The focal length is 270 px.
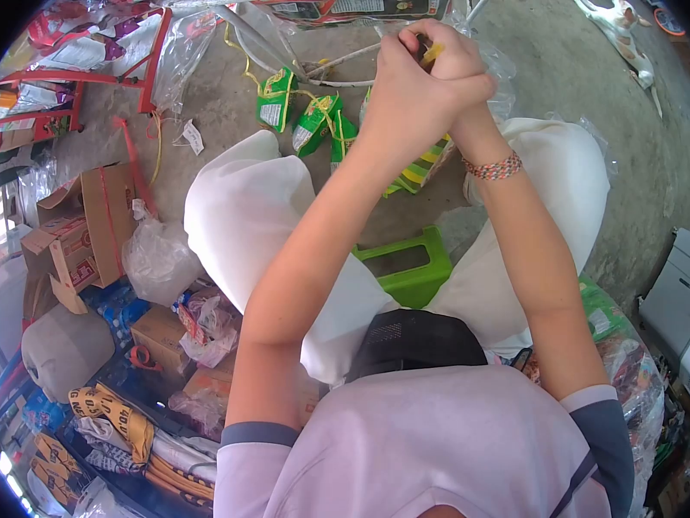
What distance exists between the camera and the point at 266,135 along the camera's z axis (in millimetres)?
513

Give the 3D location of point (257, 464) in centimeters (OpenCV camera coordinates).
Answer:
(-7.0, 16.1, 15.4)

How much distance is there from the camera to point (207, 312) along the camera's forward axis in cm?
81.6

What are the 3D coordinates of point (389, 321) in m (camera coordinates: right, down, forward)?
(0.065, 0.091, 0.376)

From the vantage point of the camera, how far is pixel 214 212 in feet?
0.81

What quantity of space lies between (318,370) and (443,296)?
243mm

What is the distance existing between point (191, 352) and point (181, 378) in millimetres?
148

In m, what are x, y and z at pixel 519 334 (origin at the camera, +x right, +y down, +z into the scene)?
(0.264, 0.113, 0.328)

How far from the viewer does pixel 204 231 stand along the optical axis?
25.2 cm

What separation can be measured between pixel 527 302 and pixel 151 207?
108.4 cm

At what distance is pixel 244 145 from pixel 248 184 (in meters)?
0.22

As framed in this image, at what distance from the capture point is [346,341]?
14.40 inches

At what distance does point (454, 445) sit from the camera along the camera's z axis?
0.473 ft

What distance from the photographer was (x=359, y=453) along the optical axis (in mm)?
158

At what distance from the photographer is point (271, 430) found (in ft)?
0.63

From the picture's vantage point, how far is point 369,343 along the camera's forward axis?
35.1 centimetres
